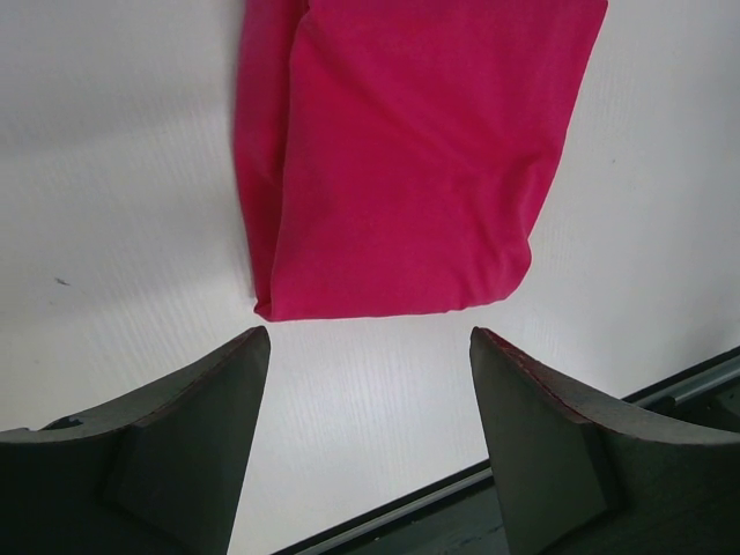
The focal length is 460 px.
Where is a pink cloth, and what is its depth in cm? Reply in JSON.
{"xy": [399, 132], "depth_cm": 23.0}
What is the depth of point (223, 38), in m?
0.226
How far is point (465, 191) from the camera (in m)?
0.258
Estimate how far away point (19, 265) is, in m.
0.230
